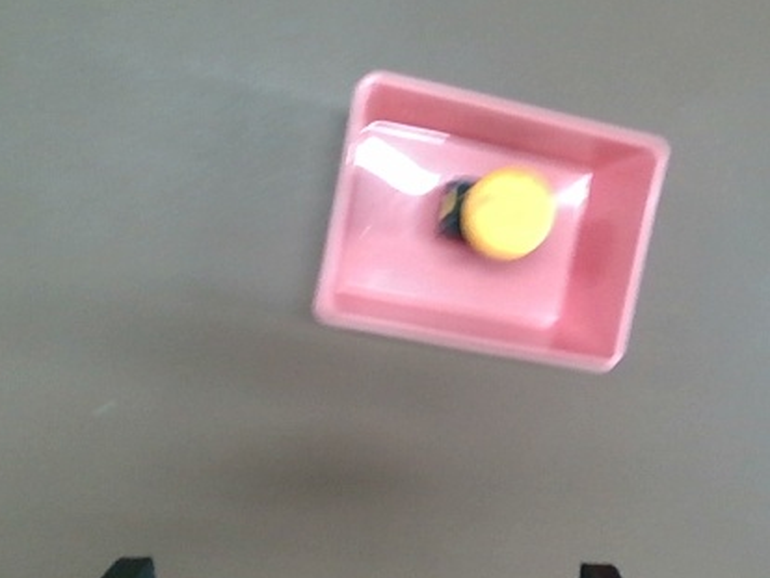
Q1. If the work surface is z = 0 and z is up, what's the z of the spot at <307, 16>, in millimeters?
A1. Around 0 mm.

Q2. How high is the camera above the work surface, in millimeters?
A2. Around 384 mm.

